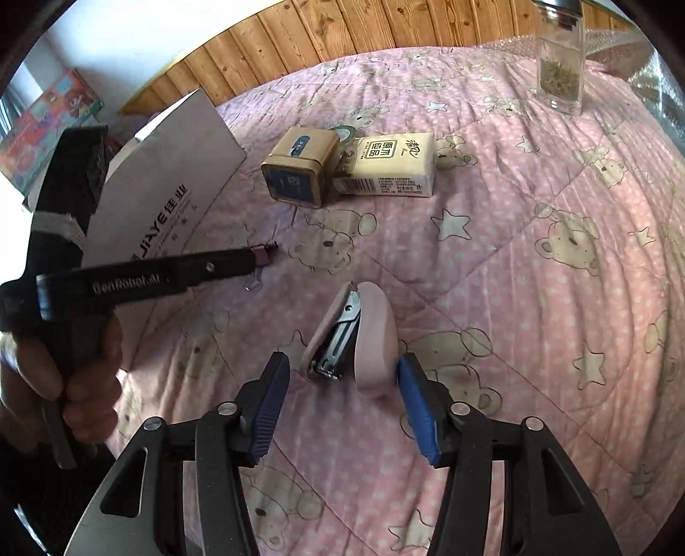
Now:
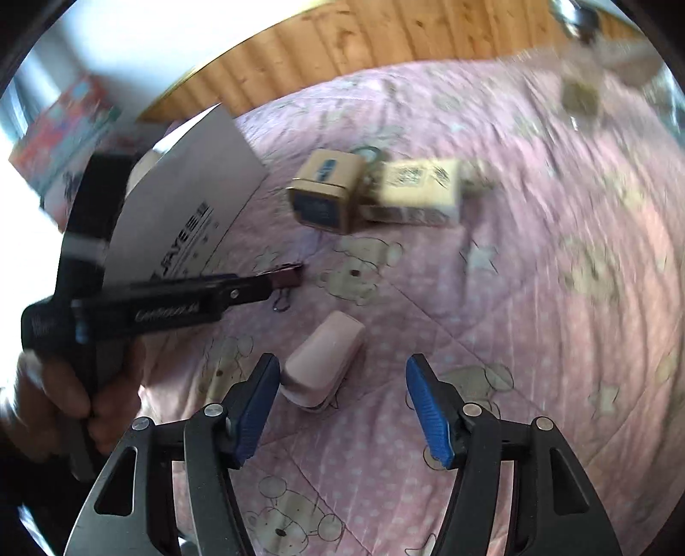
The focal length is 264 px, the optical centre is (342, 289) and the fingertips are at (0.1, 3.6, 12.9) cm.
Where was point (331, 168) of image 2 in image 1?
[304, 143]
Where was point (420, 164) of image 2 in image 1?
[393, 137]
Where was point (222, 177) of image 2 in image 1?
[201, 160]
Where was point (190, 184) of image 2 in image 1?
[169, 167]
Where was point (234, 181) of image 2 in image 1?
[213, 163]
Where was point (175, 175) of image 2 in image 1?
[155, 158]
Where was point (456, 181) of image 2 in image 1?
[429, 154]
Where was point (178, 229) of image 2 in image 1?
[157, 211]
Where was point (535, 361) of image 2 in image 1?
[514, 325]
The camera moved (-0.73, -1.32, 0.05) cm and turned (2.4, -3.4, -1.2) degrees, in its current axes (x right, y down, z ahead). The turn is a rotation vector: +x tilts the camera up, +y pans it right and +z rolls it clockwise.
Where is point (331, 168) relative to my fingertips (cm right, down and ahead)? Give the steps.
Same point in image 1: (304, 143)
Lens distortion: too large to triangulate
Depth ≈ 18.3 cm
Right of the camera ≈ -0.8 cm
Down from the camera ≈ -9.1 cm
From the fingertips = (right, down, depth) - fingertips = (-0.8, -9.1, 18.3) - (0.1, 3.6, 12.9) = (-0.9, -12.7, 5.4) cm
Between the fingers? no
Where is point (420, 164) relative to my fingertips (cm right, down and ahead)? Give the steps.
Same point in image 1: (393, 137)
Lens distortion: too large to triangulate
Depth ≈ 18.0 cm
Right of the camera ≈ 6.0 cm
Down from the camera ≈ -9.7 cm
From the fingertips = (right, down, depth) - fingertips = (6.0, -9.7, 18.0) - (0.1, 3.6, 12.9) = (5.9, -13.3, 5.1) cm
Between the fingers? no
